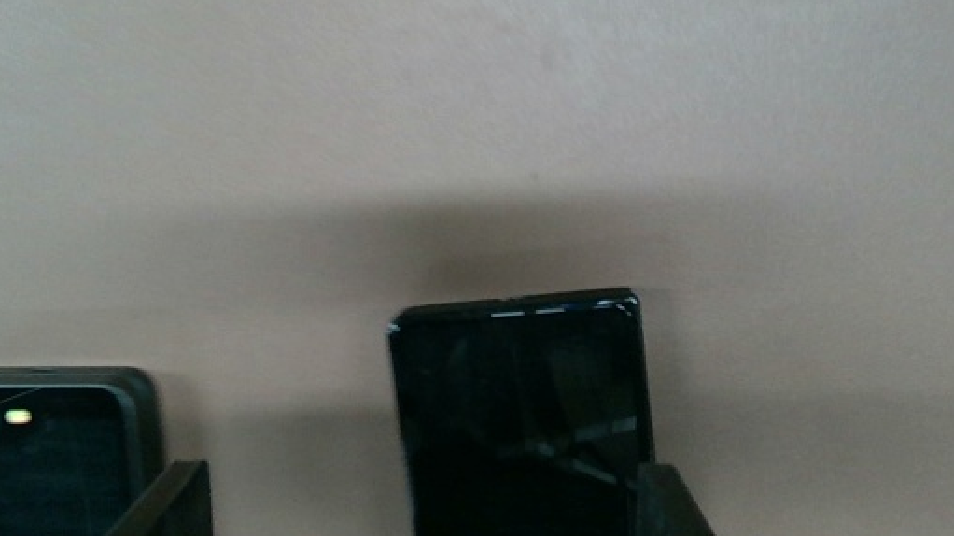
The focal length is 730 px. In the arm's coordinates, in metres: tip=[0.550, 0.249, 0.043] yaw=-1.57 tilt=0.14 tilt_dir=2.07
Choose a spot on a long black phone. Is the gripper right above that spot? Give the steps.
Long black phone: at (521, 451)
Going straight down, the gripper lands at: (450, 406)
Offset right in the image ≈ 0.020 m
Offset up in the image ≈ -0.013 m
Image right, in the arm's axes = (cos(yaw), sin(yaw)) = (cos(-1.57), sin(-1.57)) = (0.001, -1.000)
Image up, in the arm's axes = (-sin(yaw), cos(yaw)) = (1.000, 0.001)
Move = offset right × image right + offset up × image up = 0.020 × (0.001, -1.000) + (-0.013) × (1.000, 0.001) = (-0.013, -0.020) m
Goal = tip + move = (0.550, 0.249) + (-0.013, -0.020) = (0.537, 0.229) m
Length of the move = √((-0.013)² + (-0.020)²) = 0.024 m
Lined up (within 0.02 m)? 0.024 ≥ 0.02, so no
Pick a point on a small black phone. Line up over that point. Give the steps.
Small black phone: at (32, 482)
Going straight down, the gripper lands at: (450, 406)
Offset right in the image ≈ -0.127 m
Offset up in the image ≈ -0.026 m
Image right, in the arm's axes = (cos(yaw), sin(yaw)) = (cos(-1.57), sin(-1.57)) = (0.001, -1.000)
Image up, in the arm's axes = (-sin(yaw), cos(yaw)) = (1.000, 0.001)
Move = offset right × image right + offset up × image up = -0.127 × (0.001, -1.000) + (-0.026) × (1.000, 0.001) = (-0.026, 0.127) m
Goal = tip + move = (0.550, 0.249) + (-0.026, 0.127) = (0.524, 0.376) m
Length of the move = √((-0.026)² + 0.127²) = 0.130 m
Already lined up (within 0.02 m)? 0.130 ≥ 0.02, so no
